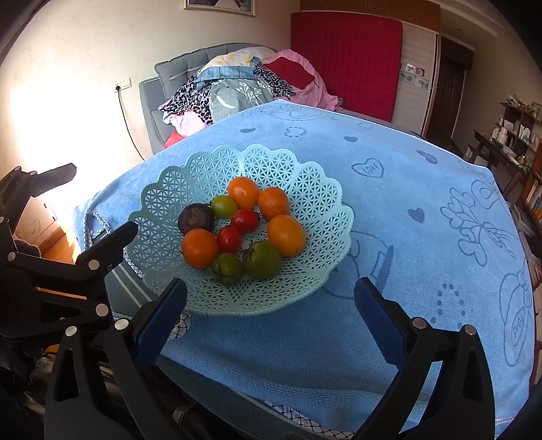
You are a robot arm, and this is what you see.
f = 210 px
Does the camera see point 289,111 at a greater distance than the pale green basket seen at 305,190?
Answer:
Yep.
Which one is more in the foreground, the blue towel seen at 423,271 or point 371,76?
Answer:
The blue towel seen at 423,271.
Point 388,115 is how far from the camera?
Answer:
About 94.6 inches.
Where along the depth axis is point 297,263, counting from the camera?
Answer:
About 7.7 inches.
whether point 214,221 is farther from the viewer than point 253,70
Answer:
Nope.
Say the depth of point 306,390.
Answer:
About 4.1 inches.
